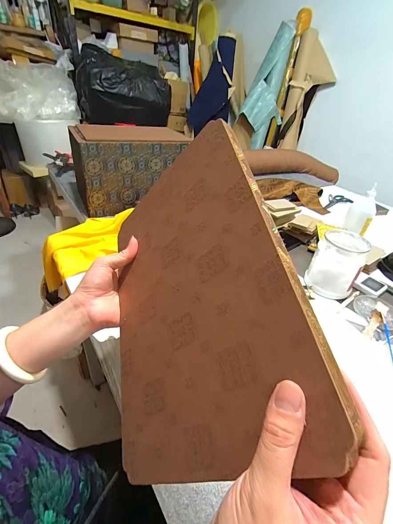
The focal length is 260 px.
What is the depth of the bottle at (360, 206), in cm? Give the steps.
Edges: (376, 183), (350, 231)
Real size: about 18.2 cm
Size in the image = sqrt((376 - 350)^2 + (231 - 183)^2) = 55 px
Depth = focal length * real size / size in the image = 260 * 18.2 / 55 = 86.0 cm
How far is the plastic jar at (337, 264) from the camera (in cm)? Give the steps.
Edges: (350, 231), (323, 297)
Real size: about 18.2 cm
Size in the image = sqrt((350 - 323)^2 + (297 - 231)^2) = 71 px
Depth = focal length * real size / size in the image = 260 * 18.2 / 71 = 66.6 cm
